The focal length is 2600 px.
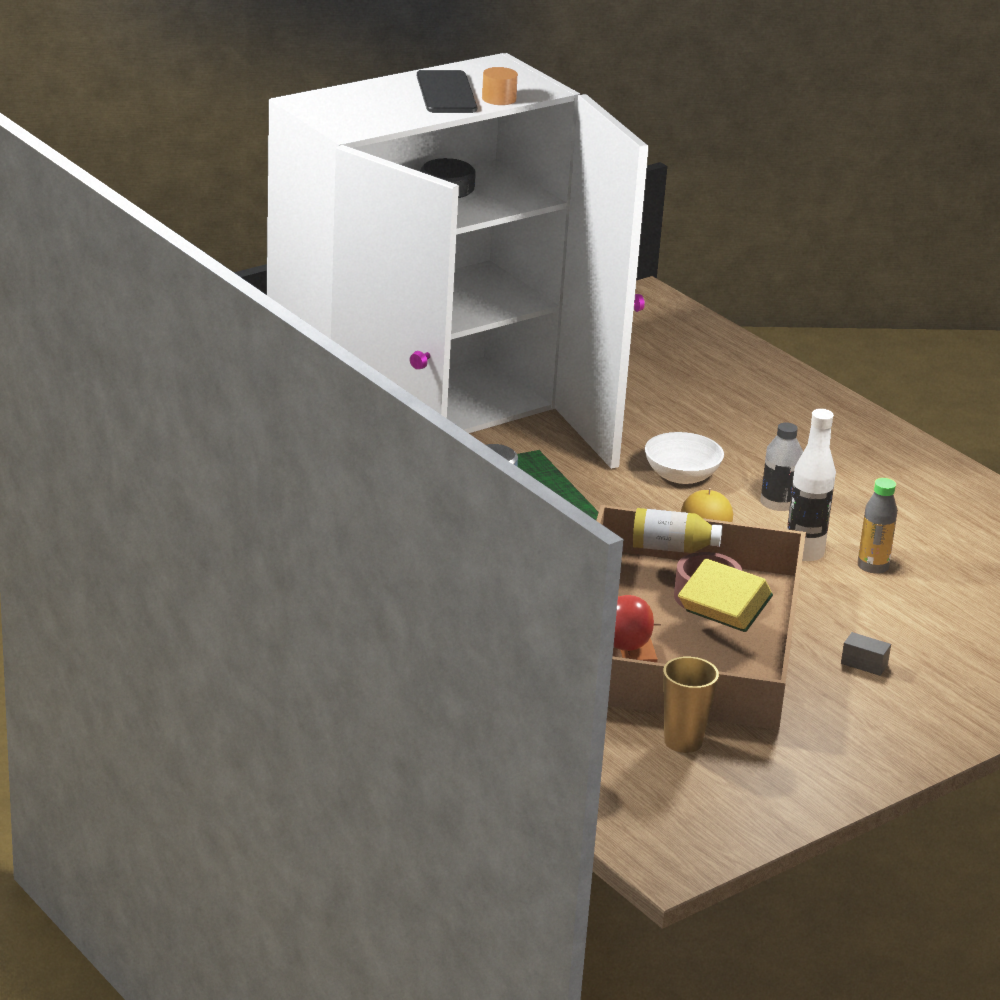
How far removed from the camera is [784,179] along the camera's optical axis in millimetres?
6170

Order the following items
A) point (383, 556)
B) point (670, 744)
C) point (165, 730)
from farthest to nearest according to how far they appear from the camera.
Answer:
point (165, 730) → point (670, 744) → point (383, 556)

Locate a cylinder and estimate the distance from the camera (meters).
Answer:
(499, 86), 3.865 meters

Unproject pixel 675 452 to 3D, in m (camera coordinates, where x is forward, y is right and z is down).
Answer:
(4.078, 0.275, -0.074)

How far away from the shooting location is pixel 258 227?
6.12 m

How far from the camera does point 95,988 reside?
4.15 m

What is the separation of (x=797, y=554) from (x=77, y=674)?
1.10 metres

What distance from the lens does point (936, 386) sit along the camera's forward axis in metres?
6.14

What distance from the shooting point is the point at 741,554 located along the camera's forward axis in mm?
3793

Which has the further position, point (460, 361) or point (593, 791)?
point (460, 361)

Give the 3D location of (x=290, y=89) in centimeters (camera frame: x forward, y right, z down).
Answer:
(595.6, -48.0, -94.0)

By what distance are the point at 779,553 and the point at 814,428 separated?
0.19 m

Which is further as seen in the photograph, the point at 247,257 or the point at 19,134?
the point at 247,257

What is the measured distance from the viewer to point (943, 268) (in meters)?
6.32

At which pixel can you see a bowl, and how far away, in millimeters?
[683,456], 4077 millimeters

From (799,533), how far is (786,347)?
2.56 metres

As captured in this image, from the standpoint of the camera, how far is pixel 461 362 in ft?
14.13

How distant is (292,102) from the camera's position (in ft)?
12.61

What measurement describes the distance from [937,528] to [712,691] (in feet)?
2.40
